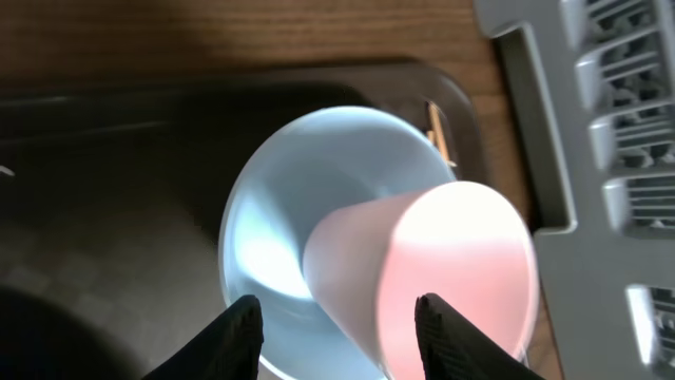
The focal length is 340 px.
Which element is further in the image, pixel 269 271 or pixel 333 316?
pixel 269 271

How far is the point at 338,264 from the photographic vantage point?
5.08 inches

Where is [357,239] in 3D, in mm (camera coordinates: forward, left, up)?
(124, -6, -17)

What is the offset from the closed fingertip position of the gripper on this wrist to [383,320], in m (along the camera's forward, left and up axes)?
(0.004, -0.014, -0.004)

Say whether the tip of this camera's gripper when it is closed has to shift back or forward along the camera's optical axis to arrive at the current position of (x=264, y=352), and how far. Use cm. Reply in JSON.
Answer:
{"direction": "forward", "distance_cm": 3.5}

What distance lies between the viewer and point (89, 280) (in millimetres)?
140

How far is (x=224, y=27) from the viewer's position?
0.171 meters

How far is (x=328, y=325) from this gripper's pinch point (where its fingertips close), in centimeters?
8.2

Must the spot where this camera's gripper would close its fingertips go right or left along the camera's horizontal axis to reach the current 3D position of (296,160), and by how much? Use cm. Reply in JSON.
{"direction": "left", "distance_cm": 1.9}

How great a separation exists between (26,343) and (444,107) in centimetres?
24.3

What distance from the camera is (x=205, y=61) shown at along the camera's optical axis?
166 millimetres

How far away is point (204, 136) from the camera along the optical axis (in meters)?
0.163

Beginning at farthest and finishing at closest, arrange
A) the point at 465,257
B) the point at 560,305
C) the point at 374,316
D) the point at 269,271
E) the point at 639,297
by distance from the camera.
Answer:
the point at 560,305, the point at 639,297, the point at 269,271, the point at 465,257, the point at 374,316

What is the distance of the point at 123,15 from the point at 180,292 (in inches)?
5.03

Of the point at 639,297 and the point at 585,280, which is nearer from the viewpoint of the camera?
the point at 639,297

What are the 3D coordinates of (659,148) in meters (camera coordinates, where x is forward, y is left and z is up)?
(0.190, -0.179, 0.024)

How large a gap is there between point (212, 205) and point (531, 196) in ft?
0.780

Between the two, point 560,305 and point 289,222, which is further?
point 560,305

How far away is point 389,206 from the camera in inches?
4.76

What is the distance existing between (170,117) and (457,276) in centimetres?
14.2

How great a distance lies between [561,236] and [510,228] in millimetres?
154

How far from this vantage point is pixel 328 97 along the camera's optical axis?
0.193 meters

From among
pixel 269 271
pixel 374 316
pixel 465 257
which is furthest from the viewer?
pixel 269 271

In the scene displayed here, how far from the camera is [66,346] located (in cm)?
13.6

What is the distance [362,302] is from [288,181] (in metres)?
0.077

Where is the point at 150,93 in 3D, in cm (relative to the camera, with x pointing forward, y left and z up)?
(15.4, 8.6, 4.4)

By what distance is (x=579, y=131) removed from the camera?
220 mm
